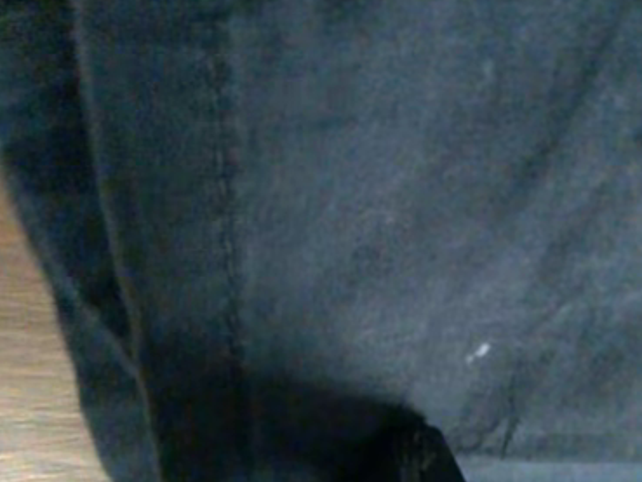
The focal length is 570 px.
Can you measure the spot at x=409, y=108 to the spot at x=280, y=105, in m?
0.019 m

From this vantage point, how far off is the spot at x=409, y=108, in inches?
3.4 in

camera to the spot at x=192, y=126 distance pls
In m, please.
0.085 m

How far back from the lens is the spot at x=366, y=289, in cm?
9.0 cm

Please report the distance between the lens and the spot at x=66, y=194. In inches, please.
3.4 in

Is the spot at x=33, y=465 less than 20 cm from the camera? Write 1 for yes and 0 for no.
1

